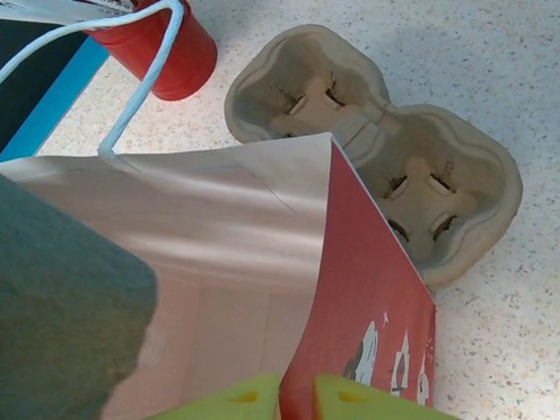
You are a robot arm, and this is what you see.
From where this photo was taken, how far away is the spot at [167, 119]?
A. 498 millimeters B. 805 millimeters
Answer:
A. 498 millimeters
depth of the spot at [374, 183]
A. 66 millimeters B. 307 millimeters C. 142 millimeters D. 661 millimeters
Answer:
B. 307 millimeters
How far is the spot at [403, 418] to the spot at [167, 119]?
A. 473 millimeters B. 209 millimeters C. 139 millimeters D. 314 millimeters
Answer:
A. 473 millimeters
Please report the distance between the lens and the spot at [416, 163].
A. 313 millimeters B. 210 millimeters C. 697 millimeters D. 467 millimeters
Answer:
A. 313 millimeters
